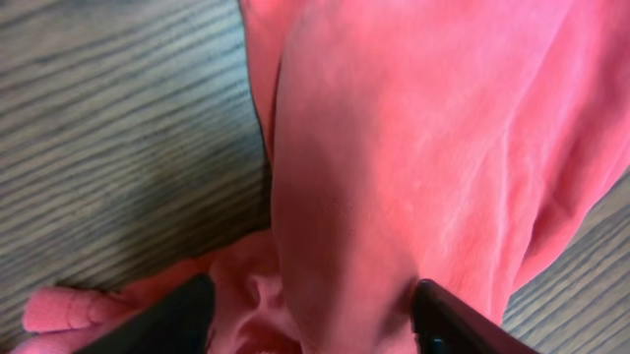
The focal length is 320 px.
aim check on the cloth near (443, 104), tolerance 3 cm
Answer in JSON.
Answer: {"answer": false}
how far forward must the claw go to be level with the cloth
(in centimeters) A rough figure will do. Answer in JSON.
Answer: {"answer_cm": 3}
